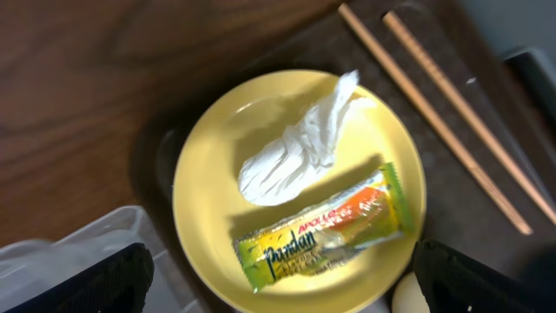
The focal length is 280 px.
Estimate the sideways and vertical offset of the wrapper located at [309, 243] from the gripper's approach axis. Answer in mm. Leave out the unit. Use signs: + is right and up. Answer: (23, -83)
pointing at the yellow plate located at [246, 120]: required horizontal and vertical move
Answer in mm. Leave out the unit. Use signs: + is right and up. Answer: (-26, 1)
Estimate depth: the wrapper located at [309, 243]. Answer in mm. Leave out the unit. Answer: 217
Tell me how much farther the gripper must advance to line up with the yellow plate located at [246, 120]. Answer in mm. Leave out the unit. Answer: 139
